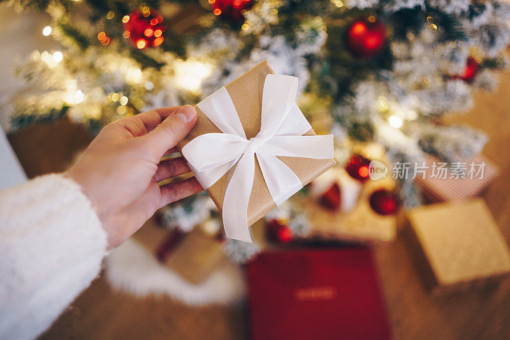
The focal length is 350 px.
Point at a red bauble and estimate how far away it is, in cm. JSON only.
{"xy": [144, 28], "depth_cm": 48.4}
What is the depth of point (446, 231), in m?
0.723
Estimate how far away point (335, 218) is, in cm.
72.3
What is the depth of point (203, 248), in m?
0.722
